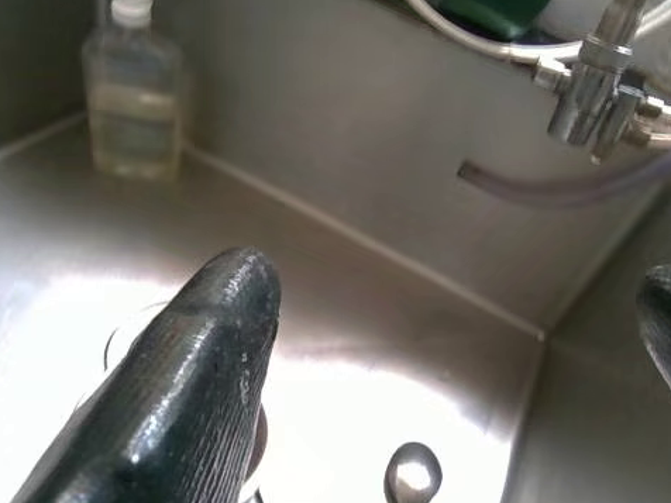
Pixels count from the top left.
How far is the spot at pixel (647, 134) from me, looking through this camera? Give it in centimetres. The depth is 28.8 centimetres.
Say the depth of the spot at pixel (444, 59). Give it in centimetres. Looks like 43.2 centimetres.
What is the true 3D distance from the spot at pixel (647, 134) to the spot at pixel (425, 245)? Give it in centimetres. Estimated: 27.1 centimetres.
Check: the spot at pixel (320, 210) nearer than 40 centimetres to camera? nope
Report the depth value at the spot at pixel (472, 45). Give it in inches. Somewhere near 15.7 inches.
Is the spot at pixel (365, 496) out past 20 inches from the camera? nope
